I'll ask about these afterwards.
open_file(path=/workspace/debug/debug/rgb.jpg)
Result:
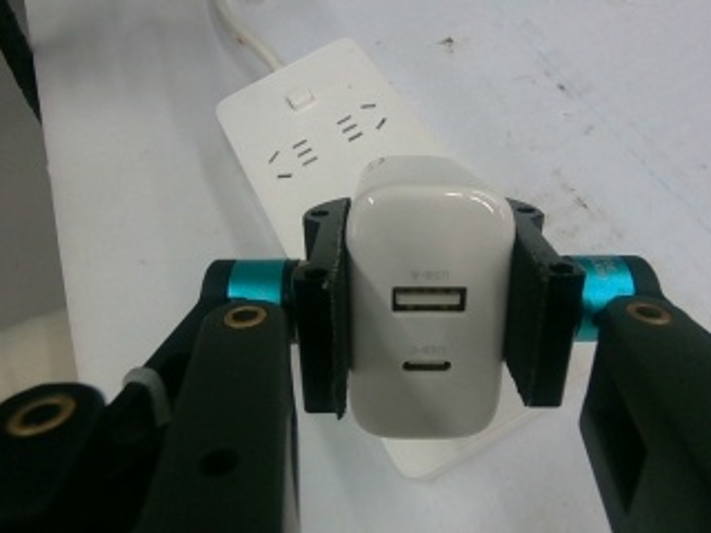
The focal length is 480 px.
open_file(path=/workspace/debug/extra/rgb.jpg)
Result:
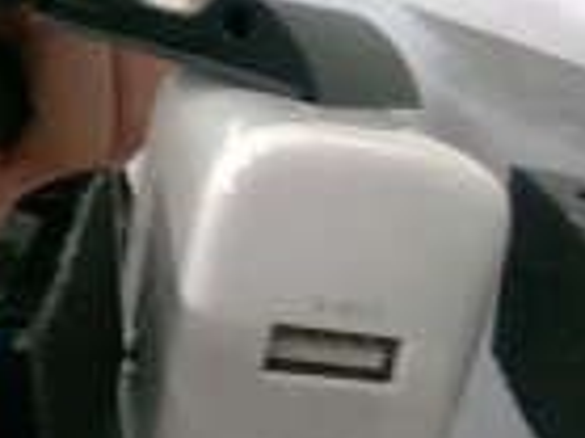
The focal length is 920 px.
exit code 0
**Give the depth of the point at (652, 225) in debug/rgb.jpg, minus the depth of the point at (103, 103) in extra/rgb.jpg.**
0.037 m

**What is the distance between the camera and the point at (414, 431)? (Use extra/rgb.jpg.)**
0.083 m

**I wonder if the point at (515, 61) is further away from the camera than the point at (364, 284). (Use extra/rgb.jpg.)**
yes

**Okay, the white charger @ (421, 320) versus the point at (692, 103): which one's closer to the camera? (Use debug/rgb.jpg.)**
the white charger @ (421, 320)

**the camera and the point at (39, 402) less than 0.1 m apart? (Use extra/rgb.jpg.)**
yes

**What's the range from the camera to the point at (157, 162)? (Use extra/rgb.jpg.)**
0.095 m

